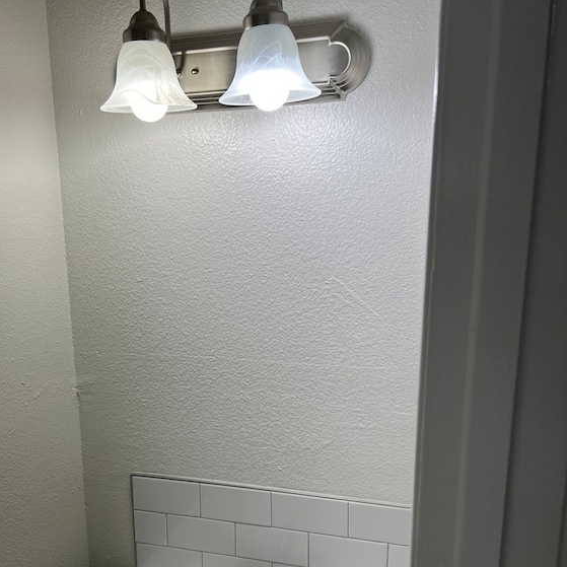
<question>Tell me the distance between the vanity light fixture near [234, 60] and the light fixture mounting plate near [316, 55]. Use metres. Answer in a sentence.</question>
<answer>A straight line from the vanity light fixture near [234, 60] to the light fixture mounting plate near [316, 55] would be 0.15 meters long.</answer>
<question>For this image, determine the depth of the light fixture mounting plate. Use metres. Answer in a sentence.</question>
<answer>From the lens, the light fixture mounting plate is about 1.48 meters away.</answer>
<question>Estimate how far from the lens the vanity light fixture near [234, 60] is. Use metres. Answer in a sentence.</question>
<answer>The range from the camera to the vanity light fixture near [234, 60] is 1.53 meters.</answer>
